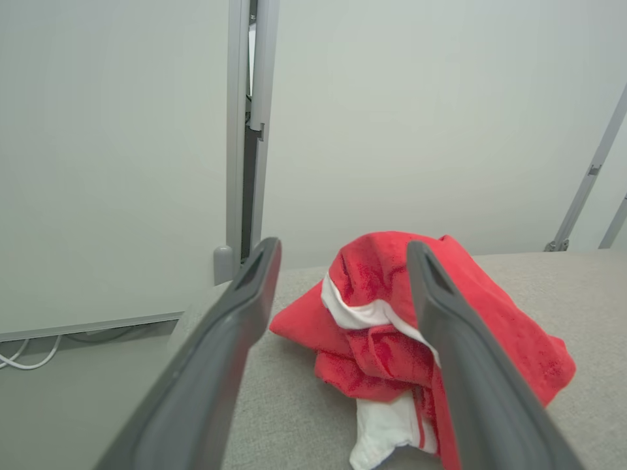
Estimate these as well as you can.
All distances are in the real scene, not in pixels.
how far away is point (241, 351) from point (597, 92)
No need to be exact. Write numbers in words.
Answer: One hundred twenty-two centimetres
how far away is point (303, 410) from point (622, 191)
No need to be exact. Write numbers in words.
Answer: One hundred twenty-two centimetres
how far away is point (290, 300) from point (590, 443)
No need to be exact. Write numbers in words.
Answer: Thirty centimetres
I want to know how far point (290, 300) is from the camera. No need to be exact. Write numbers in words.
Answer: Thirty-seven centimetres
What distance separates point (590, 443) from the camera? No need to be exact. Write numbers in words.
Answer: Twenty-one centimetres
